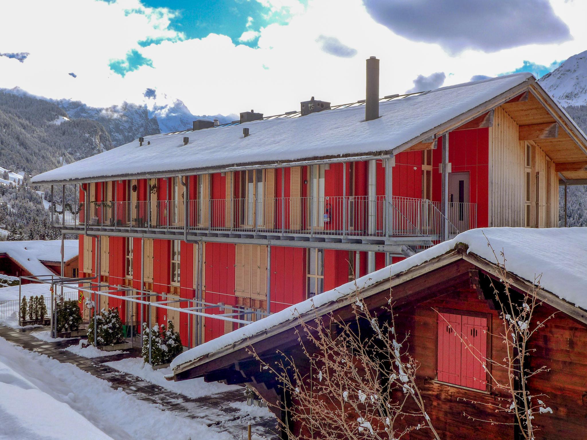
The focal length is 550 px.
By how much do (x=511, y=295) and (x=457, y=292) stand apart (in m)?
1.07

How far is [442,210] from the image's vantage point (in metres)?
16.6

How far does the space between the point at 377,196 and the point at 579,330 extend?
33.4 feet

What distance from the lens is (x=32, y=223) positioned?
69500 mm

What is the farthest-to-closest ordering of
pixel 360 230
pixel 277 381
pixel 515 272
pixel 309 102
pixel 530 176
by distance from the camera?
pixel 309 102
pixel 530 176
pixel 360 230
pixel 277 381
pixel 515 272

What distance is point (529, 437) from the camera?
4.52 metres

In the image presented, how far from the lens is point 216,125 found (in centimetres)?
3039

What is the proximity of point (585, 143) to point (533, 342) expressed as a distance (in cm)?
1553

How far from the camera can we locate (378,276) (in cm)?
659

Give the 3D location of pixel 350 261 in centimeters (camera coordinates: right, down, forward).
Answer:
(173, 126, 1658)

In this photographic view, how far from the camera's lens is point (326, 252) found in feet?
55.8

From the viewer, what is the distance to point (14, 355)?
19109 millimetres

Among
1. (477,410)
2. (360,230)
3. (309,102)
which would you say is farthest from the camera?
(309,102)

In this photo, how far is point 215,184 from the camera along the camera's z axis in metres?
21.5

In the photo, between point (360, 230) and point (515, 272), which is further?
point (360, 230)

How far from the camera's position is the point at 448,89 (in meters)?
18.6

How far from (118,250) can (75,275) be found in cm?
2101

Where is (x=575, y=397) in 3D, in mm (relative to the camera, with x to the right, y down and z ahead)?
(3141, 1974, 6094)

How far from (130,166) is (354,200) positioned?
11.1 meters

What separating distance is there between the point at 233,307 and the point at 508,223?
10038 millimetres

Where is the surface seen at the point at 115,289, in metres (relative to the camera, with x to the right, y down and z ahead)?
(-8.52, 3.31, 26.14)

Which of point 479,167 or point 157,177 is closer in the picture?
point 479,167

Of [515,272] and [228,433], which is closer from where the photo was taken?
[515,272]
